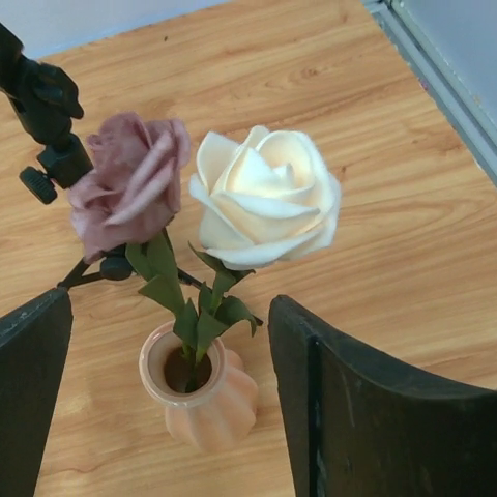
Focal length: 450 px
Question: Suppose the photo is turned upside down. Does the vase end up nearer the bottom than the cream rose at (265, 186)?
A) yes
B) no
Answer: B

Question: A rope from the camera is just long enough to reach the vase. Would it reach the cream rose at (265, 186) too?
A) yes
B) no
Answer: A

Question: By the rule that equal-sized things look smaller with distance, which of two equal-sized objects at these positions would seem smallest, the cream rose at (265, 186) or the vase?
A) the cream rose
B) the vase
Answer: B

